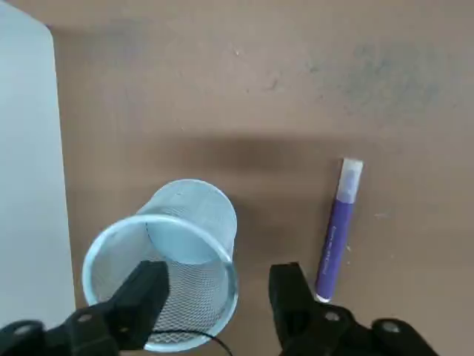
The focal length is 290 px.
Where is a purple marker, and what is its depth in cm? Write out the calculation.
Position in the image: (336, 239)
Opposite edges: (328, 228), (347, 232)
Size in the image = √((347 − 328)² + (232 − 228)²) = 19 px
Actual size ≈ 1.7 cm
Distance from the camera = focal length × actual size ÷ size in the image = 290 × 1.7 ÷ 19 = 25.9 cm
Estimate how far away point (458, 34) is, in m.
0.212
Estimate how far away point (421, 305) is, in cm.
26.9
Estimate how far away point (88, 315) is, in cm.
9.4
